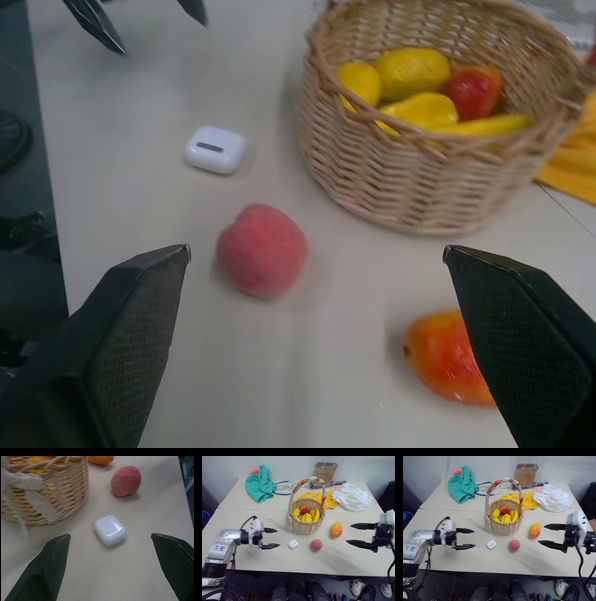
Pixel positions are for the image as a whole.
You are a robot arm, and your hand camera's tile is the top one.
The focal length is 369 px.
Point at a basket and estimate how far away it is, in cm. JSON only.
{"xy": [419, 177], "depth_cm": 23.9}
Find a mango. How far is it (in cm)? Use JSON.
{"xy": [453, 358], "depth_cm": 19.0}
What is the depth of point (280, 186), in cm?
31.7
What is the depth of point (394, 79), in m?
0.335
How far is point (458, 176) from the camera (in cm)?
22.8
